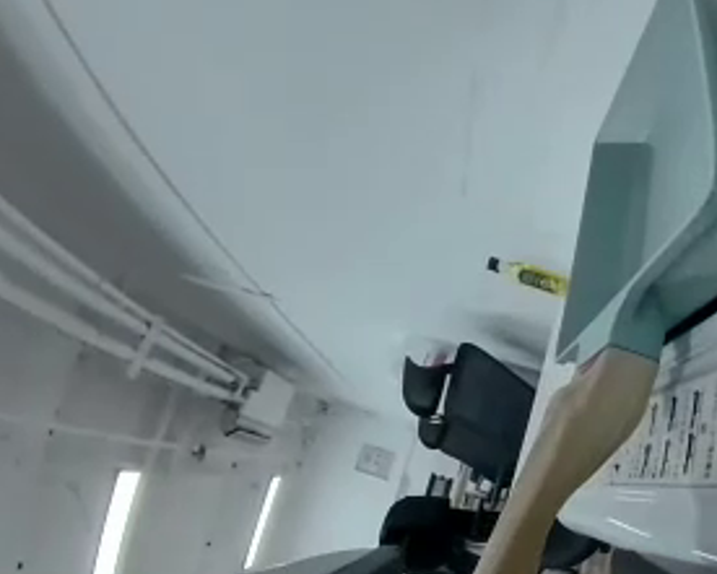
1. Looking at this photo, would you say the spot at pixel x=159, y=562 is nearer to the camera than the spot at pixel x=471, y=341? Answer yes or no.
No.
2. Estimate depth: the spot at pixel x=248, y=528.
4.85m.
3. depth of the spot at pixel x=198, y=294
3.10m.
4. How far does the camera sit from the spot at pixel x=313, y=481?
5.03m.
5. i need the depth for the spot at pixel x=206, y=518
4.69m.
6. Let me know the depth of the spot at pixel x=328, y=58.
0.76m.
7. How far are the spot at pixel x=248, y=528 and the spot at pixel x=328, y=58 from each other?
5.64m.
